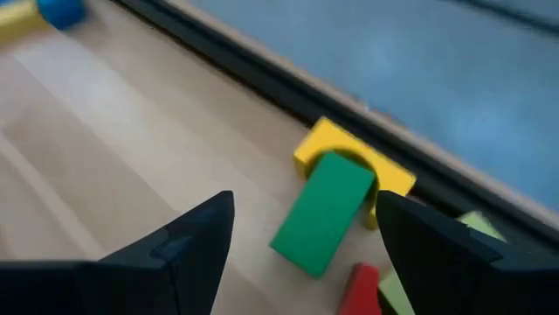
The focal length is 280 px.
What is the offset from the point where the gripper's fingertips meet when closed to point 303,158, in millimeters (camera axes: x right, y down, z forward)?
(4, -17, 49)

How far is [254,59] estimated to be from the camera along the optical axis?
0.209 metres

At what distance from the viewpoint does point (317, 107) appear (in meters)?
0.184

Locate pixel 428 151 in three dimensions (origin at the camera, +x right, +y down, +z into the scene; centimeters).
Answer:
(8.7, -0.2, 16.3)

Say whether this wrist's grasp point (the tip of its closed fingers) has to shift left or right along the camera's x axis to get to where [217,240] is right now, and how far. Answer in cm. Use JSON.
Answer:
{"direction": "left", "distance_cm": 2.9}

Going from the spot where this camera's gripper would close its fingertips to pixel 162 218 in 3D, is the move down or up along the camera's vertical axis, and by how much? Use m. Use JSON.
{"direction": "down", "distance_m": 0.024}

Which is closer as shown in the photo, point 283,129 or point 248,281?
point 248,281

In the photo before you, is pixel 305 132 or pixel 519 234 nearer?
pixel 519 234

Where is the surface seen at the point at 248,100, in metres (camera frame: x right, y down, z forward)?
(-0.022, -0.041, 0.213)

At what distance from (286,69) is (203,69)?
7.3 cm

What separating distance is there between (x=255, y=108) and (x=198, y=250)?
0.150 meters

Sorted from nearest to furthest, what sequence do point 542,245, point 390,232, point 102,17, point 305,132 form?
point 390,232 < point 542,245 < point 305,132 < point 102,17

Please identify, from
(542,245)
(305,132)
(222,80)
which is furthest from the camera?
(222,80)

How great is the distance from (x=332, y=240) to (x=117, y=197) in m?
0.153

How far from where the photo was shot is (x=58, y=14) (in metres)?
0.248

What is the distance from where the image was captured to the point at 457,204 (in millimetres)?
148

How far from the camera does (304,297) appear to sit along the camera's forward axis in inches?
6.25

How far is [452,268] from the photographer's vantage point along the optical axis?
0.068 metres

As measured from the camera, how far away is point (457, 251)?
2.61 inches

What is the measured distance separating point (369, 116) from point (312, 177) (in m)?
0.065

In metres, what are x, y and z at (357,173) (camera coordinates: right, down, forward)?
(0.042, 0.010, 0.150)

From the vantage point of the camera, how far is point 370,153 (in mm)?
154

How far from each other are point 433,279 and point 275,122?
0.479 ft

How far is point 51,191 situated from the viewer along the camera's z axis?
0.208 m

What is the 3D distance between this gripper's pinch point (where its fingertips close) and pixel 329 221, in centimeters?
4.0

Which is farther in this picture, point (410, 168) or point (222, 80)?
point (222, 80)
